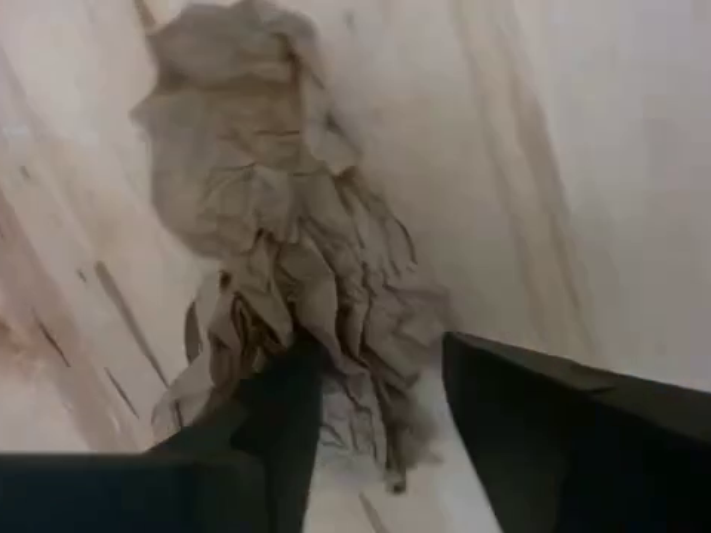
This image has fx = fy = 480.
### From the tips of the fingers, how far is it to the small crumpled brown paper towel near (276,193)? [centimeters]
4.3

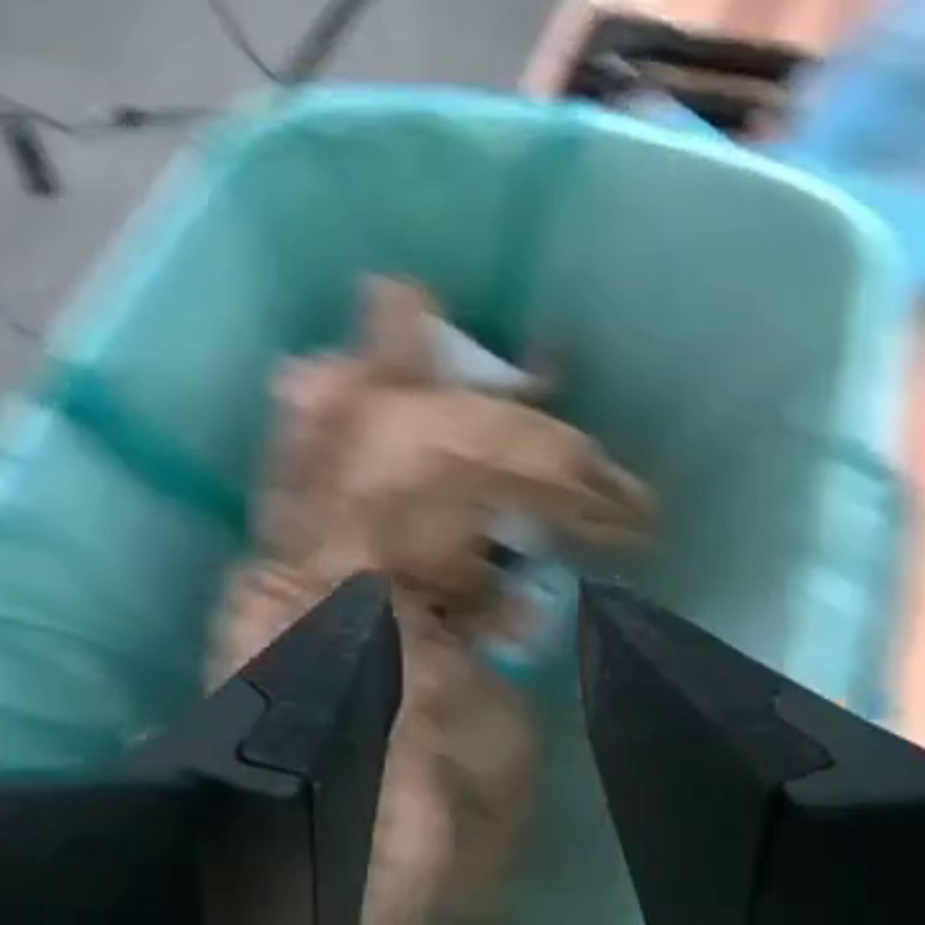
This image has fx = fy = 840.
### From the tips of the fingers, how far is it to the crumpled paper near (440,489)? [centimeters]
13.9

